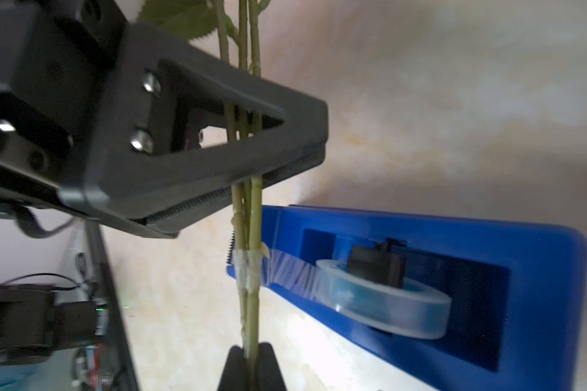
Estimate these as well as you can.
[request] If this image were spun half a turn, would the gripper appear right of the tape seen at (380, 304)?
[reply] Yes
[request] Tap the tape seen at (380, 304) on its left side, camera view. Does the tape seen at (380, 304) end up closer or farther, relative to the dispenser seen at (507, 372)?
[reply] Closer
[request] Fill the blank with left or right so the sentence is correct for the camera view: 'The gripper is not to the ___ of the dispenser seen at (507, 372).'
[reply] Right
